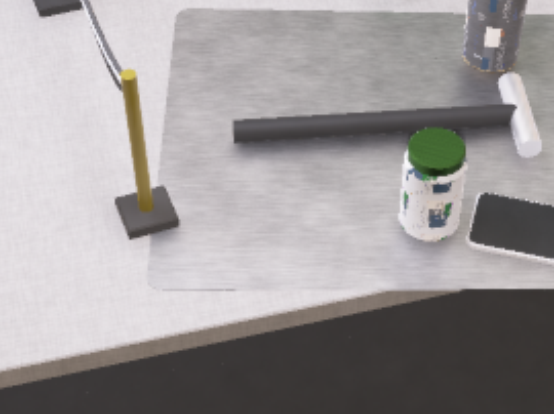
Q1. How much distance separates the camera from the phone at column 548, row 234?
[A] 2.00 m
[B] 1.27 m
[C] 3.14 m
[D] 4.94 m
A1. B

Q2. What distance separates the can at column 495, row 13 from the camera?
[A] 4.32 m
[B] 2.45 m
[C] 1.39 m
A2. C

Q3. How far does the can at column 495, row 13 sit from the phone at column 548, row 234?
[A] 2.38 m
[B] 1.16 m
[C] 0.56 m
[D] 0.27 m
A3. D

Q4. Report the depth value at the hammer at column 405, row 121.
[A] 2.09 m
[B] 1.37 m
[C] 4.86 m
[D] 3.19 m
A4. B

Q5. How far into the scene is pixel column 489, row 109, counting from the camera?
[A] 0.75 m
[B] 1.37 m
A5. B

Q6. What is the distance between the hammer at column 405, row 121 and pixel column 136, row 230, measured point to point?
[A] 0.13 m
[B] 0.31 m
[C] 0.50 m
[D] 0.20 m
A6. B

